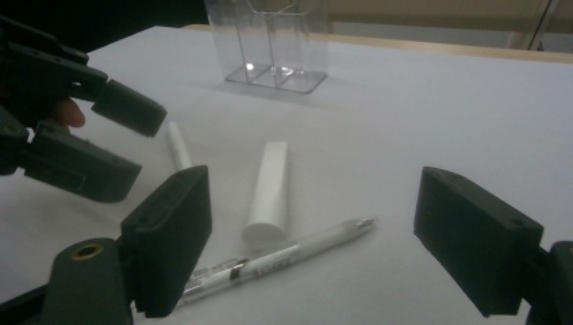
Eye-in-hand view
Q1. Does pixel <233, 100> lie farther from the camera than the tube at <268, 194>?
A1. yes

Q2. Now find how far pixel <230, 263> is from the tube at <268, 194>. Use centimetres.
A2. Around 4.8 centimetres.

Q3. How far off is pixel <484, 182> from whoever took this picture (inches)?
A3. 8.2 inches, roughly.

